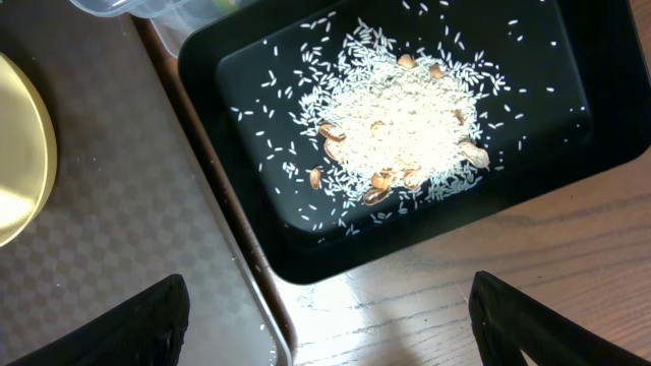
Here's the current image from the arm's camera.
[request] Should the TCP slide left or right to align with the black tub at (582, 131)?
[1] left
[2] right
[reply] 2
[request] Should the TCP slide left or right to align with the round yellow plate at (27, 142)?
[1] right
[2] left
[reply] 2
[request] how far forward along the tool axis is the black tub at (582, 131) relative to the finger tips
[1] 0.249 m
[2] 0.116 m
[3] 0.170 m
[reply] 3
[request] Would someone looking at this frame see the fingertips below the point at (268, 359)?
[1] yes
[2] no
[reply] 2
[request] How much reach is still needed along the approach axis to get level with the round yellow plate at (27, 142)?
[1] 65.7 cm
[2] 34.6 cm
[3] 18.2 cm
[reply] 3
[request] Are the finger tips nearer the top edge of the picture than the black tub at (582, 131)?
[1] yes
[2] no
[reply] 2
